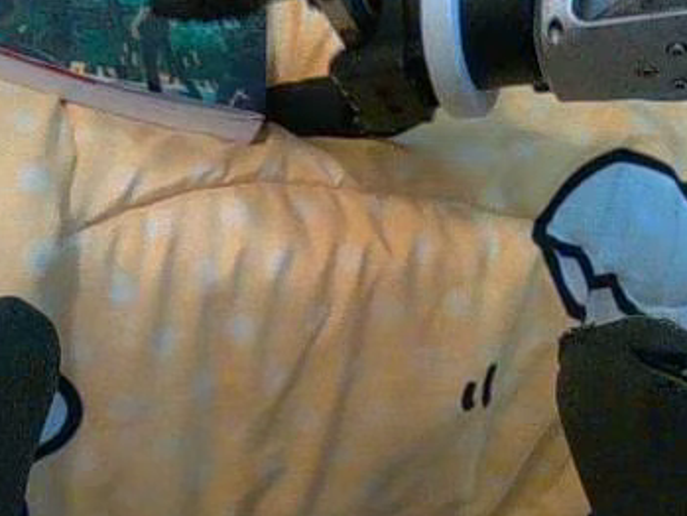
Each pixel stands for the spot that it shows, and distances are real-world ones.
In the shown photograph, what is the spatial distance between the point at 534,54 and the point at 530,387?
15.6cm

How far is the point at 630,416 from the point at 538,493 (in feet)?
1.136

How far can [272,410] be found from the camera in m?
0.311

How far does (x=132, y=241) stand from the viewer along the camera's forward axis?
0.896ft

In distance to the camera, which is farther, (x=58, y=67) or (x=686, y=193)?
(x=686, y=193)

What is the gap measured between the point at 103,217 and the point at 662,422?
22.1 centimetres

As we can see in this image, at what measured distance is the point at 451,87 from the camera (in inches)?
10.74

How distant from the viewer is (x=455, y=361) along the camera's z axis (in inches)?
13.08

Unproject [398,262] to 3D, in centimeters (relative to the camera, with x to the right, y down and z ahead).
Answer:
(2.1, 0.2, 31.7)

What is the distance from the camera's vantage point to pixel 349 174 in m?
0.326

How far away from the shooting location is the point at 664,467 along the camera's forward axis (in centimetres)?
8.3

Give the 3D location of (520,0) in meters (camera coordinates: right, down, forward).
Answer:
(0.054, -0.079, 0.259)

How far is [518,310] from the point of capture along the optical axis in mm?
342

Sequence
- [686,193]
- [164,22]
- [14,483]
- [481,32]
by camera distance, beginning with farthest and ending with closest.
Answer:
[686,193] > [164,22] > [481,32] > [14,483]

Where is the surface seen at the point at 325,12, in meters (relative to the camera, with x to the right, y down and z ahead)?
(-0.006, -0.082, 0.274)

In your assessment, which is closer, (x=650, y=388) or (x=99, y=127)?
(x=650, y=388)

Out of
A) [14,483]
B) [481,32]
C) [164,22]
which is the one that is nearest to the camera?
[14,483]

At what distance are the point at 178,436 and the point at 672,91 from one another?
0.205m

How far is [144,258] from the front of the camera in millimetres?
274

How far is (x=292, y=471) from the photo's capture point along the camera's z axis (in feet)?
1.081

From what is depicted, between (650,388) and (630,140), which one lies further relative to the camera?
(630,140)

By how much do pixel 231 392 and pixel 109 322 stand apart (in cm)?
5.7

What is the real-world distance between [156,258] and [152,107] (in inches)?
2.45
